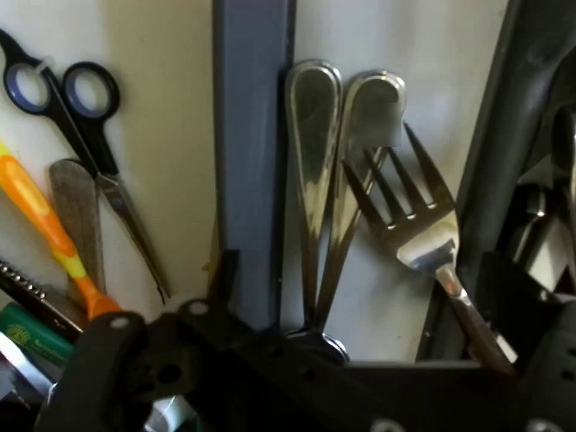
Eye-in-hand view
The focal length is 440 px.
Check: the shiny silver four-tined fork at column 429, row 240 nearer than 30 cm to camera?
yes
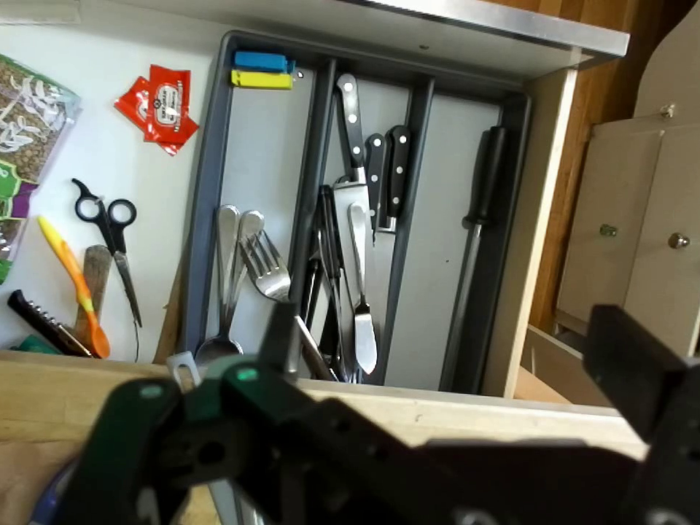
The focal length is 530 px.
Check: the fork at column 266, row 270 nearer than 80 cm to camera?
yes
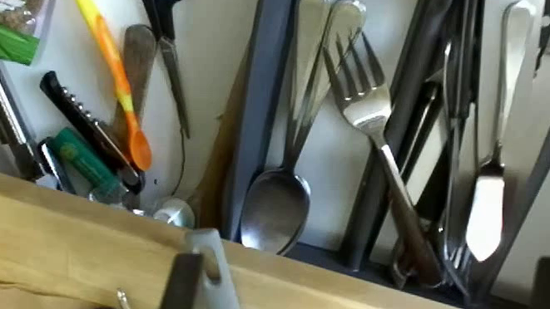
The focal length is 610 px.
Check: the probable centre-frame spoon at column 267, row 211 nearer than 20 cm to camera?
no
